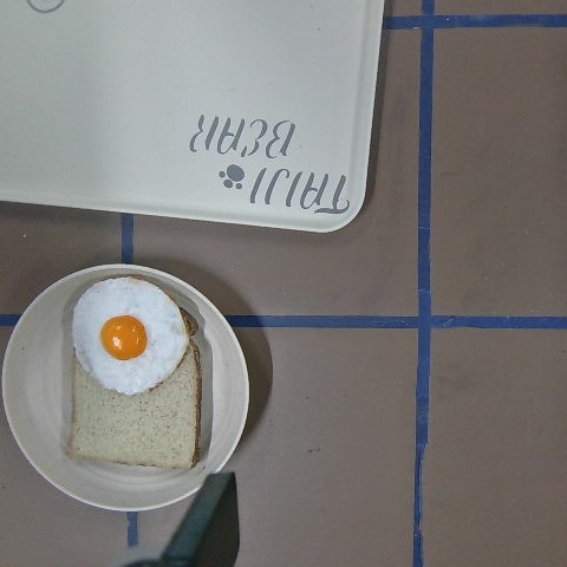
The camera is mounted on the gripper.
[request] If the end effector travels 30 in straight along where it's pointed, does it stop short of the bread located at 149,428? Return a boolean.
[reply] false
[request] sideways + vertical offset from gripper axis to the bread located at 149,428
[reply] To line the gripper up with the bread located at 149,428 in its own frame, it should move 184 mm to the left and 91 mm down.
